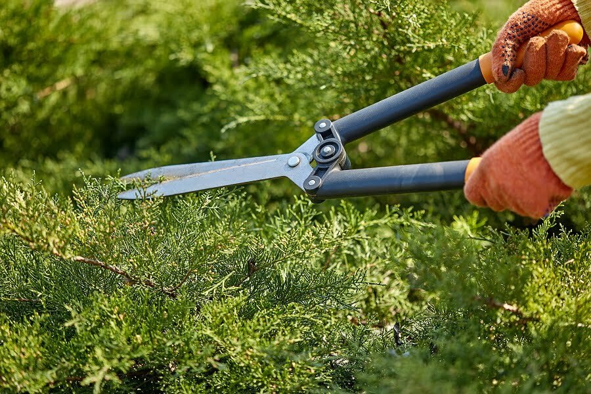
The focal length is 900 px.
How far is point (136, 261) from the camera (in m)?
0.989
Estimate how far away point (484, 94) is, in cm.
132.6
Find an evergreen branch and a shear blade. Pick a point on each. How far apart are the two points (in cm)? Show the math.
Evergreen branch: pixel (121, 273), depth ≈ 97.4 cm
Shear blade: pixel (218, 175), depth ≈ 106.0 cm
Gap in the image plane ≈ 14.7 cm
Depth gap = 106.0 - 97.4 = 8.6 cm
Total distance = √(gap in the image plane² + depth gap²) = √(14.7² + 8.6²) = 17.0 cm
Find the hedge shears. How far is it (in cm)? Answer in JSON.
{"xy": [335, 152], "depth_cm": 101.8}
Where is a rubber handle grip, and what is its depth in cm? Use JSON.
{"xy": [564, 27], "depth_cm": 104.4}
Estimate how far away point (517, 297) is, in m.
0.924
